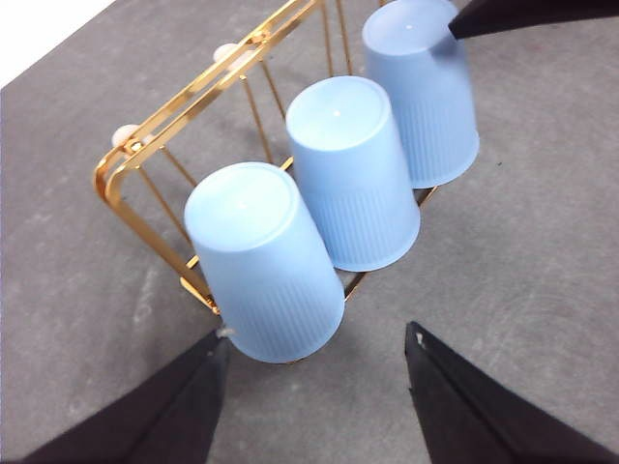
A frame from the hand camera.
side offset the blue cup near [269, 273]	left 0.9 in
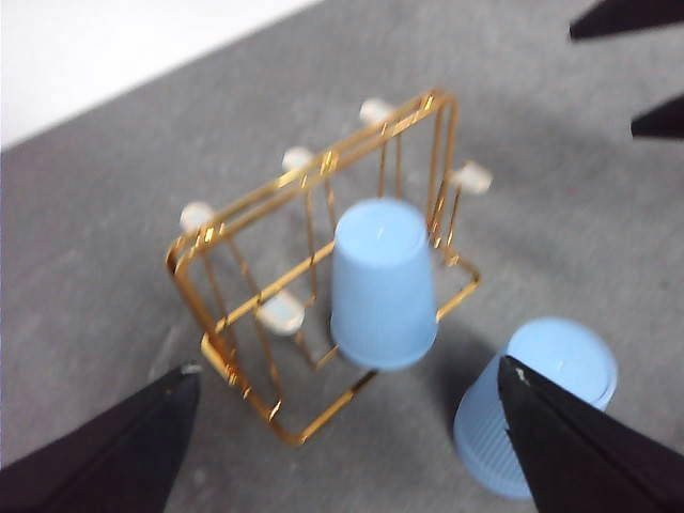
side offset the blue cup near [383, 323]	right 0.8 in
